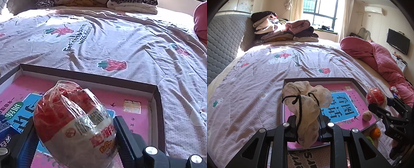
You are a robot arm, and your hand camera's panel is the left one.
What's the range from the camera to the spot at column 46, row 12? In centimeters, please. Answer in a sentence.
In camera coordinates, the spot at column 46, row 12 has a depth of 83.6 cm.
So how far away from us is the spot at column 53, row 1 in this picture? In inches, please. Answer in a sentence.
In this image, the depth of the spot at column 53, row 1 is roughly 45.5 in.
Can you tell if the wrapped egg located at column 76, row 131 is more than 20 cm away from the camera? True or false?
false
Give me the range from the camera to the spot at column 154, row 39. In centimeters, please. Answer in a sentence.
The range from the camera to the spot at column 154, row 39 is 56.2 cm.
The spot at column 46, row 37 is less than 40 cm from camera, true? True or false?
false
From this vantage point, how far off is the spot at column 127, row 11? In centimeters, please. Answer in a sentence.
From the viewpoint of this photo, the spot at column 127, row 11 is 106.5 cm away.
